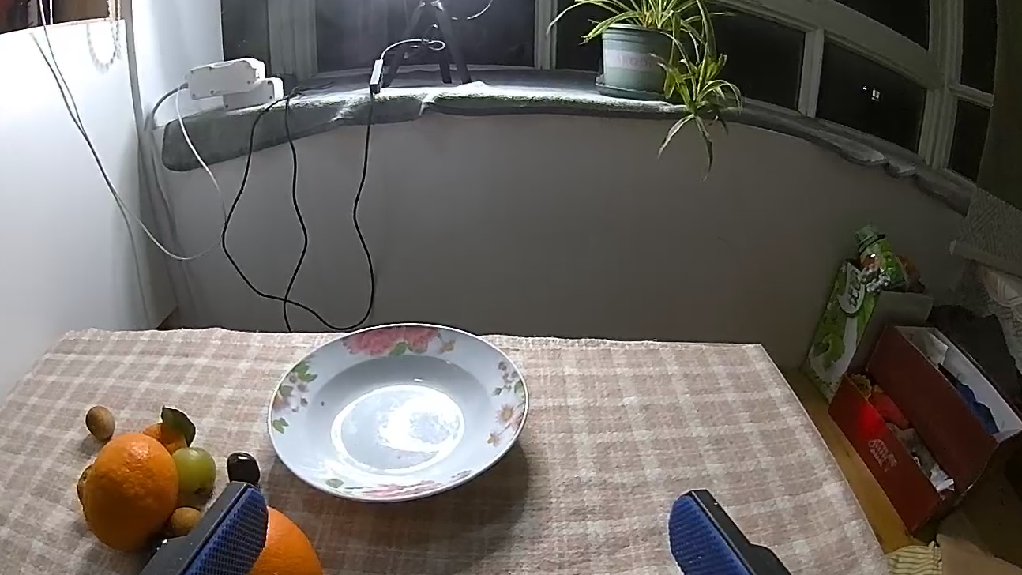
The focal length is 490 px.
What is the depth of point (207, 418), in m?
0.352
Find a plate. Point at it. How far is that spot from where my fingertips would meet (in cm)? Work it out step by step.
Where the fingertips would meet: at (469, 486), depth ~ 12.9 cm
Plate: at (302, 397), depth ~ 33.9 cm
Forward = object depth - fingertip depth = 33.9 - 12.9 = 21.0 cm
Right of the fingertips ~ -11.9 cm
Down from the fingertips ~ -0.3 cm
Straight-line distance = sqrt(forward**2 + right**2 + down**2) = sqrt(21.0**2 + (-11.9)**2 + (-0.3)**2) = 24.1 cm
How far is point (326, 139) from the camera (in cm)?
59.6
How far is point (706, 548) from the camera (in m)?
0.087
